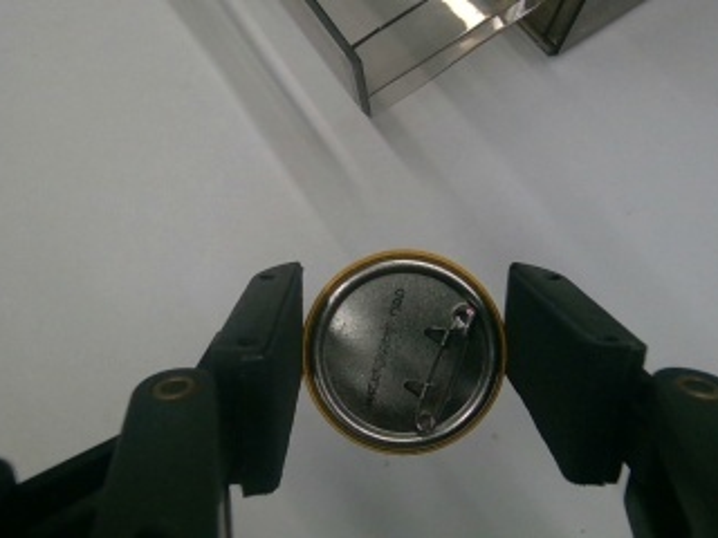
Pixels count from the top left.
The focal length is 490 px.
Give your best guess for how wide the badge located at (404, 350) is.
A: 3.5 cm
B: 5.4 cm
A
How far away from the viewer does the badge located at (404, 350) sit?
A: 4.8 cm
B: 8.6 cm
B
